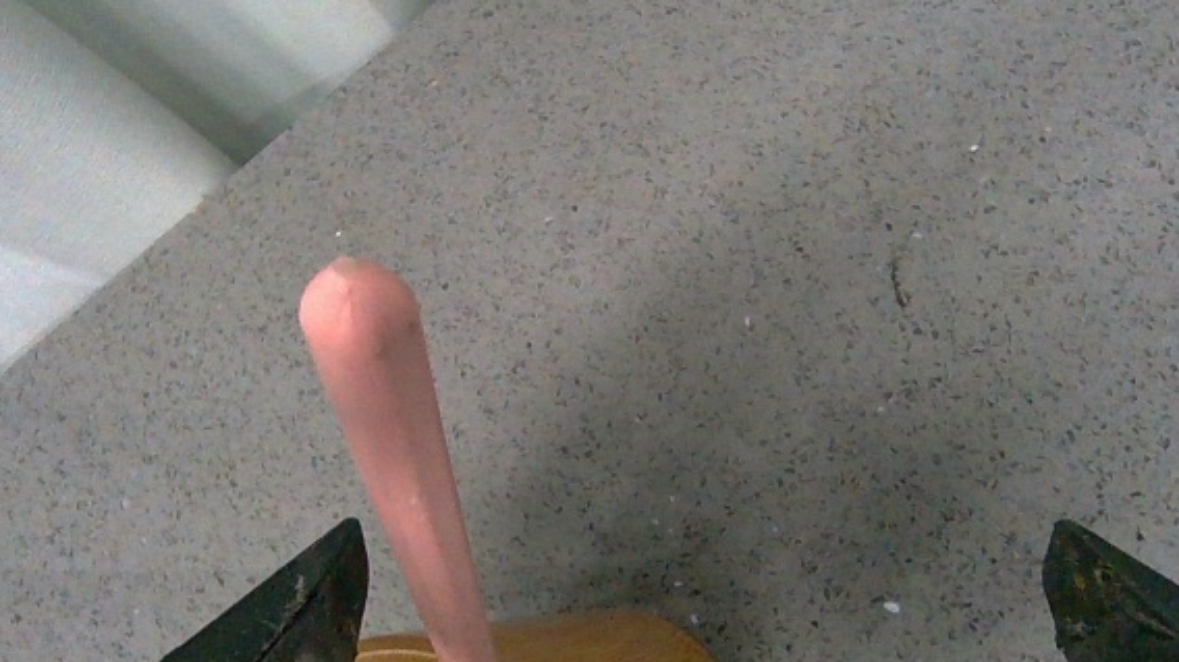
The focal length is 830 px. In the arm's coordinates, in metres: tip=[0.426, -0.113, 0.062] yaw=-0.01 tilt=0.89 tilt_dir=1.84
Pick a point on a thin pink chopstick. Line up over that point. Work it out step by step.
Thin pink chopstick: at (358, 310)
Going straight down, the gripper lands at: (817, 598)
Offset right in the picture ≈ -0.010 m
Offset up in the picture ≈ 0.011 m
Picture right, in the arm's axes = (cos(yaw), sin(yaw)) = (cos(-0.01), sin(-0.01)) = (1.000, -0.010)
Picture up, in the arm's axes = (-sin(yaw), cos(yaw)) = (0.010, 1.000)
Move = offset right * picture right + offset up * picture up = -0.010 * (1.000, -0.010) + 0.011 * (0.010, 1.000) = (-0.010, 0.011) m
Goal = tip + move = (0.426, -0.113) + (-0.010, 0.011) = (0.416, -0.102) m
Length of the move = sqrt((-0.010)^2 + 0.011^2) = 0.015 m
Already lined up (within 0.02 m)? 0.015 < 0.02, so yes
